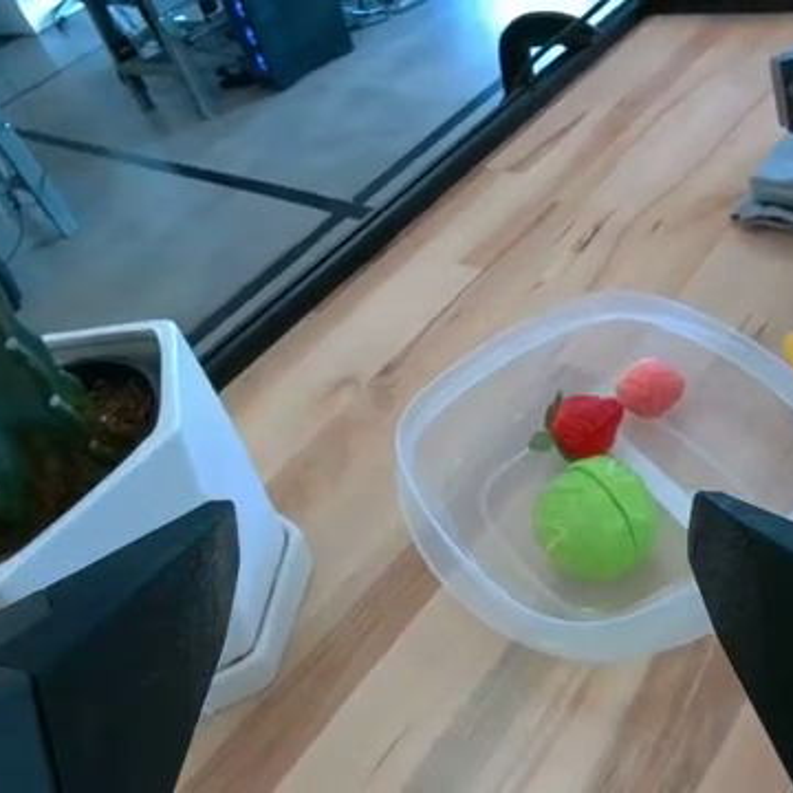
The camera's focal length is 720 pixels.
**Question:** Which side of the pink toy do I put my fingers on to slide it closer to the gripper, left or right, in the camera view?
**Answer:** Right

**Question:** Which of right or left would make the claim 'the small red strawberry seen at (580, 417) isn't on the gripper's ___' the truth, judging by the camera view?
**Answer:** Left

**Question:** Would a rightward sideways sweep of the gripper, in the camera's view, be the direction that could clip the green ball?
**Answer:** Yes

**Question:** Suppose the picture is rotated 360 degrees. Which side of the gripper would the green ball then be on, left or right?
**Answer:** Right

**Question:** Suppose the image is cut down the middle and the two halves trade places. Would the small red strawberry seen at (580, 417) then sit in the left-hand half?
**Answer:** Yes

